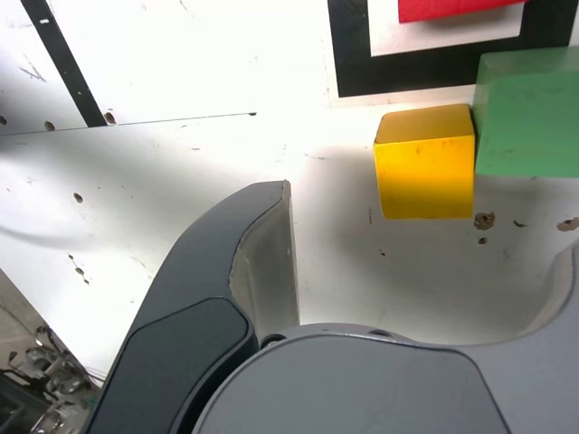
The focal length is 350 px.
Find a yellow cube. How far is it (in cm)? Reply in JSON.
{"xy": [426, 164], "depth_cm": 15.1}
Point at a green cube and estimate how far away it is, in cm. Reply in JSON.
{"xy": [530, 112], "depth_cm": 12.8}
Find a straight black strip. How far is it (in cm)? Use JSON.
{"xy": [63, 63], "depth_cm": 23.3}
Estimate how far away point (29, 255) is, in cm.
40.9
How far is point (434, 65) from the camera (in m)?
0.164
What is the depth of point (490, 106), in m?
0.131
